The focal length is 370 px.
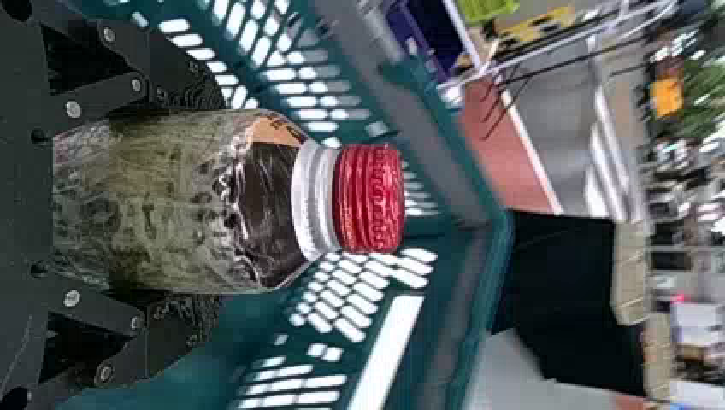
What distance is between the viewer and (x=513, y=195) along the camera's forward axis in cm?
311.7

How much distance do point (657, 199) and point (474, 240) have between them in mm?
6377

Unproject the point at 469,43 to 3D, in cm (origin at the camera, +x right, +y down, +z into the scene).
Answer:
(46.7, -70.1, 161.3)

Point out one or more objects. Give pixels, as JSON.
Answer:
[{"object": "red cap", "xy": [370, 199]}]

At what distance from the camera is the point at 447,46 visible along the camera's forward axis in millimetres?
1699

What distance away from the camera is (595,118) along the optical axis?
5.121 m

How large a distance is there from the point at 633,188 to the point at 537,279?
4.903m

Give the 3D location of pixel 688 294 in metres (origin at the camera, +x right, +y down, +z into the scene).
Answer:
(4.066, 1.141, 4.579)

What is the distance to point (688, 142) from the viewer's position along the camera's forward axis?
16.279ft

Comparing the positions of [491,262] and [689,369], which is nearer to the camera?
[491,262]

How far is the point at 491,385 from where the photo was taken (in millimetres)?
2478

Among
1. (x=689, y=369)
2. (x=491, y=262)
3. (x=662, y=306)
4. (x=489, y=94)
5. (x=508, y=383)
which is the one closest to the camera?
(x=491, y=262)

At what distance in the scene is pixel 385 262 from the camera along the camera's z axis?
0.377 metres

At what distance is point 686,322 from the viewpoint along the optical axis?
14.001 feet

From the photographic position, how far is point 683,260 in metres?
4.731

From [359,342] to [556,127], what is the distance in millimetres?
4401

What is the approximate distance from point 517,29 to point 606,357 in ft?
6.644

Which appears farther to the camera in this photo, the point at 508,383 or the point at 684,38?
the point at 684,38
